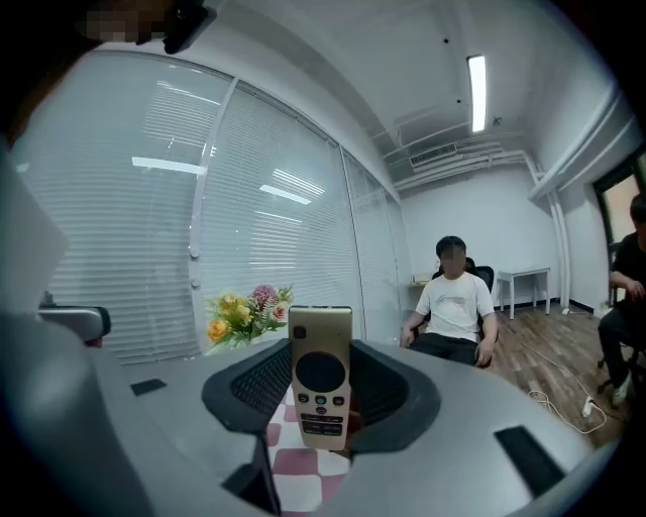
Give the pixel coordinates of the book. No book in view.
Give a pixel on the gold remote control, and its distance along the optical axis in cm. (321, 380), 7.8 cm
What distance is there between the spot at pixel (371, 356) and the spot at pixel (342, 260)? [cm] 102.9
